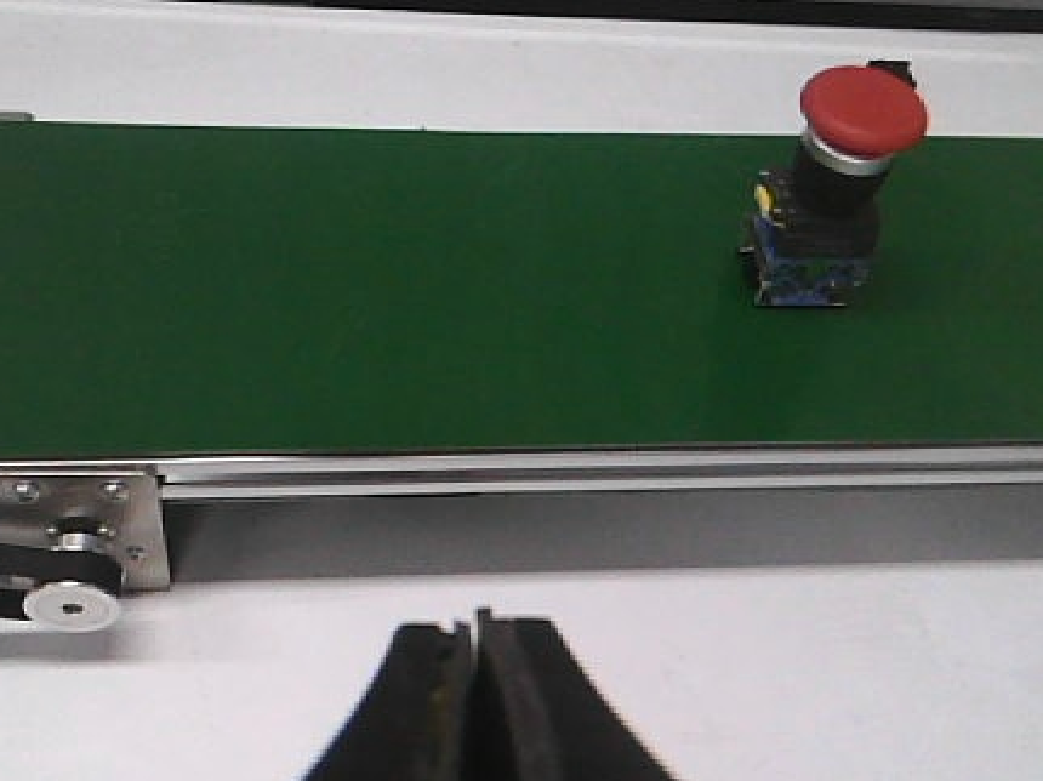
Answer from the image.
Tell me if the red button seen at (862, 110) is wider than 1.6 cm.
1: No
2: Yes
2: Yes
